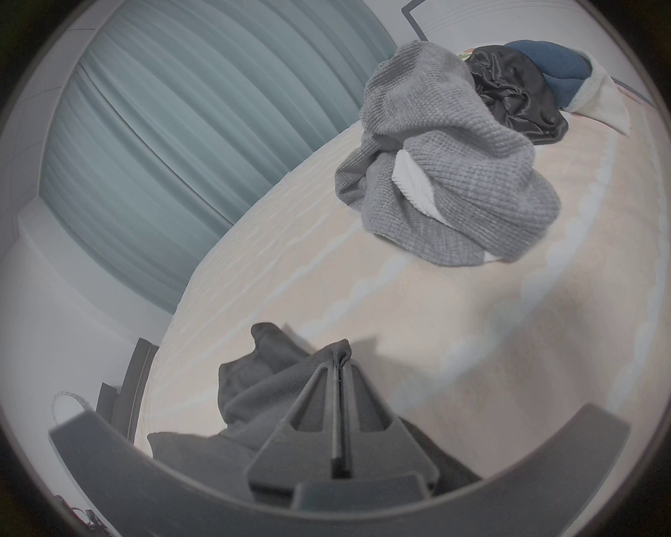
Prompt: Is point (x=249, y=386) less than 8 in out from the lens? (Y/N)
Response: Y

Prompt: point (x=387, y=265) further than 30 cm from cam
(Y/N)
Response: N

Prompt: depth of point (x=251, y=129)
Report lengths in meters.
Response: The depth is 0.881 m.

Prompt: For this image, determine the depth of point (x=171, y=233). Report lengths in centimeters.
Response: 116.3 cm or so.

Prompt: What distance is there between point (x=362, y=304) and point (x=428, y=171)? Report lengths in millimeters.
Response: 96 mm or so.

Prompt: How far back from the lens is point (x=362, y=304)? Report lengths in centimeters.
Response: I'd estimate 12.8 cm.

